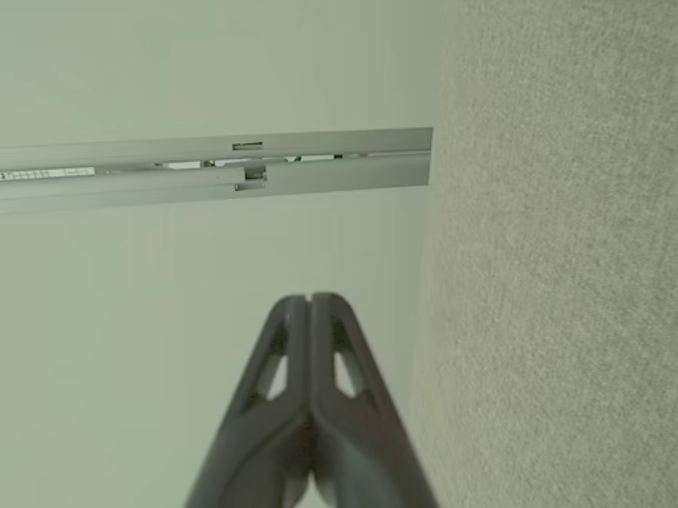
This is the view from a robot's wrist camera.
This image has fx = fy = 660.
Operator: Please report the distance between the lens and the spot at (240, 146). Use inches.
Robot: About 30.3 in.
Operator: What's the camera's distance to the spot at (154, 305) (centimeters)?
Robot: About 84.0 cm.
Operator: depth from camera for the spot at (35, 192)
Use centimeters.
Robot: About 74.8 cm.
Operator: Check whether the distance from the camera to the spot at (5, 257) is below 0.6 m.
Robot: No.
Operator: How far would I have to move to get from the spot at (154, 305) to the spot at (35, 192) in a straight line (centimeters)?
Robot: About 20.5 cm.
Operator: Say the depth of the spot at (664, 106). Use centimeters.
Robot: About 19.6 cm.
